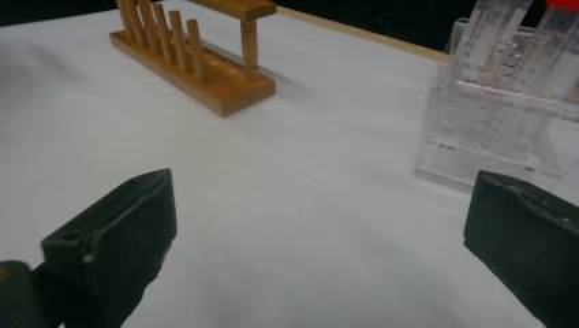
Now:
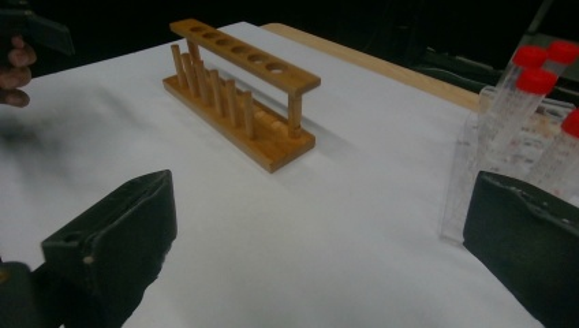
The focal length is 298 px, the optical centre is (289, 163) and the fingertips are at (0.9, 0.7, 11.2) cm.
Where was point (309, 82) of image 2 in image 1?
[262, 6]
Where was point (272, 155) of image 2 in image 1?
[224, 96]
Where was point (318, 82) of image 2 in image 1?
[273, 10]
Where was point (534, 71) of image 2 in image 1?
out of view
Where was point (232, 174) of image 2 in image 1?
[179, 119]
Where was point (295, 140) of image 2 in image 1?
[252, 83]
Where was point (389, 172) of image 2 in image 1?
[357, 116]
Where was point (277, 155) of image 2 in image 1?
[230, 96]
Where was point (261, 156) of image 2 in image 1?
[212, 98]
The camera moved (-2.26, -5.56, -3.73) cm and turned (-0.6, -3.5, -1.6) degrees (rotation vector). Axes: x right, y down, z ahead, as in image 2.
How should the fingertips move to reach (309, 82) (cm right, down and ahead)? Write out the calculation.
Match in image 1: (262, 6)
Lens distortion: small
Without the rotation = (262, 6) rotated by (0.6, 3.5, 1.6) degrees = (285, 2)
Shift in y = 2 − 82 = -80 px
Pixels from centre = 2 − 163 = -161 px
Depth = (focal length × move down − pixels from centre × move ahead) ÷ shift = (298 × (-5.56) − (-161) × (-3.73)) ÷ (-80) = (-1656.88 − 600.53) ÷ (-80) = -2257.41 ÷ (-80) = 28.2 cm
Right of the camera = (x − centre x) × depth ÷ focal length = (309 − 289) × 28.2 ÷ 298 = 1.9 cm
Down from the camera = (y − centre y) × depth ÷ focal length = (82 − 163) × 28.2 ÷ 298 = -7.7 cm
From the fingertips = (right, down, depth) − fingertips = (1.9, -7.7, 28.2) − (0.9, 0.7, 11.2) = (1.0, -8.4, 17.0) cm
Between the fingers? no
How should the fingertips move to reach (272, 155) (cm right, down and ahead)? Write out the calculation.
Match in image 1: (224, 96)
Lens distortion: small
Without the rotation = (224, 96) rotated by (0.6, 3.5, 1.6) degrees = (245, 92)
Shift in y = 92 − 155 = -63 px
Pixels from centre = 92 − 163 = -71 px
Depth = (focal length × move down − pixels from centre × move ahead) ÷ shift = (298 × (-5.56) − (-71) × (-3.73)) ÷ (-63) = (-1656.88 − 264.83) ÷ (-63) = -1921.71 ÷ (-63) = 30.5 cm
Right of the camera = (x − centre x) × depth ÷ focal length = (272 − 289) × 30.5 ÷ 298 = -1.7 cm
Down from the camera = (y − centre y) × depth ÷ focal length = (155 − 163) × 30.5 ÷ 298 = -0.8 cm
From the fingertips = (right, down, depth) − fingertips = (-1.7, -0.8, 30.5) − (0.9, 0.7, 11.2) = (-2.6, -1.5, 19.3) cm
Between the fingers? no
